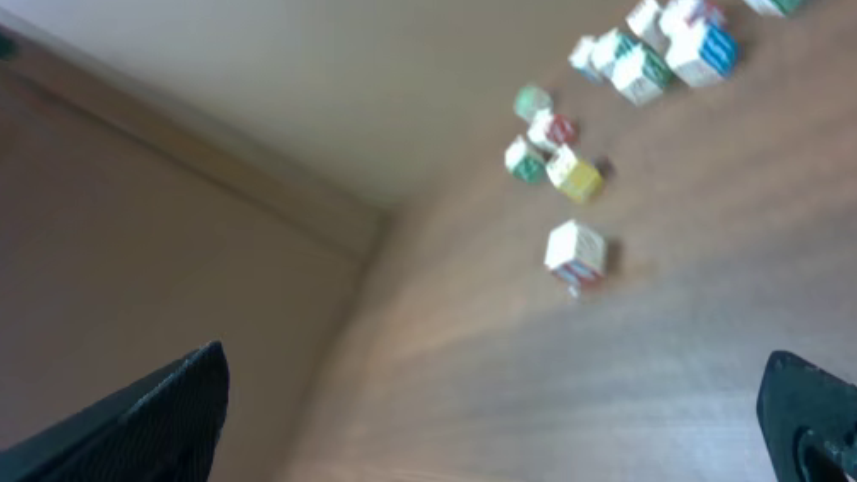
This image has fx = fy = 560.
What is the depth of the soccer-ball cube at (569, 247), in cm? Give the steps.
Actual span ≈ 4.9 cm
Endpoints: (552, 230), (601, 278)
Span in the image = √((601 - 552)² + (278 - 230)²) = 69 px
Distance from the camera = focal length · actual span / span in the image = 560 · 4.9 / 69 = 39.8 cm
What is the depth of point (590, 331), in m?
0.370
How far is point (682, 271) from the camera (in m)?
0.324
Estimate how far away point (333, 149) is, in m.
1.016
